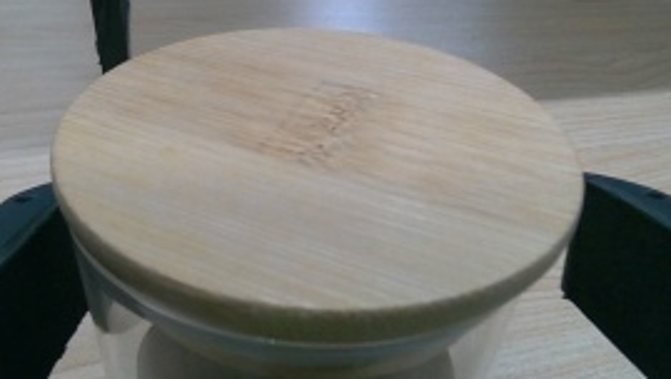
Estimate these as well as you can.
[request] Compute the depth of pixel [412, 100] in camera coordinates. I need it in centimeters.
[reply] ~9 cm
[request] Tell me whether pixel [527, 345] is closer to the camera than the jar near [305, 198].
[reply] no
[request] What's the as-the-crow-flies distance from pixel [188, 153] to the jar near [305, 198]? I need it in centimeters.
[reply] ~2 cm
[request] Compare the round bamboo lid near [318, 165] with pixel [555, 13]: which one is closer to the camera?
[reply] the round bamboo lid near [318, 165]
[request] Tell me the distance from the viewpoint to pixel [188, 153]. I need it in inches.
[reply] ~3 in
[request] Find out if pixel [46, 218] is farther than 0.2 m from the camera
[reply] no
